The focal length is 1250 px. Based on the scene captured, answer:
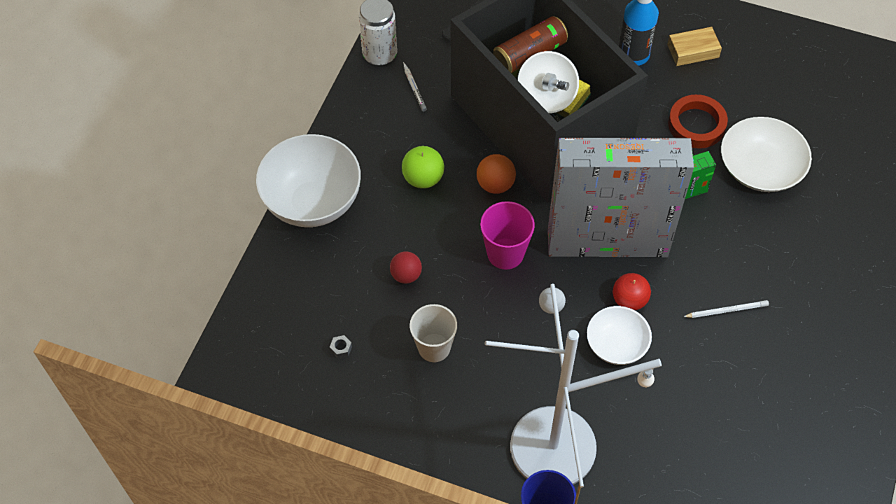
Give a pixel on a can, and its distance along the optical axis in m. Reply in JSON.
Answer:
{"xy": [531, 43], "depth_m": 2.207}

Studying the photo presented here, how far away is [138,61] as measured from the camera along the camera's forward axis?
3381 millimetres

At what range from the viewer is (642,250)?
7.210 ft

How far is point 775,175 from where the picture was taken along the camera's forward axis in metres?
2.30

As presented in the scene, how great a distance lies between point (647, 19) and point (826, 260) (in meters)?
0.55

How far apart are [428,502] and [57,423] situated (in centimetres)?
156.7

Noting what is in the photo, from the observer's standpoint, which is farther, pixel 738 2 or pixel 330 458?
pixel 738 2

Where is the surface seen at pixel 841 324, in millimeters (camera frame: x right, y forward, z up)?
(673, 2147, -124)

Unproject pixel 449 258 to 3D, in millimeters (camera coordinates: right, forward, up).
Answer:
(3, 2217, -12)

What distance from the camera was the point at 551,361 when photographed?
2114 millimetres

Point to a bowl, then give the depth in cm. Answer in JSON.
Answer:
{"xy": [619, 335], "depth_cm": 213.4}

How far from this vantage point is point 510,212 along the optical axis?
7.140 feet

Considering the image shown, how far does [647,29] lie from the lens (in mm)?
2344

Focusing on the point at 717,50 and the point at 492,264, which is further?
the point at 717,50

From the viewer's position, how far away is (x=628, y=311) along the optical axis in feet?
6.99

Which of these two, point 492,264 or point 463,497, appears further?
point 492,264

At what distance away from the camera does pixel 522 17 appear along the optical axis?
2.32 m

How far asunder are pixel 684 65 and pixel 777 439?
779 millimetres
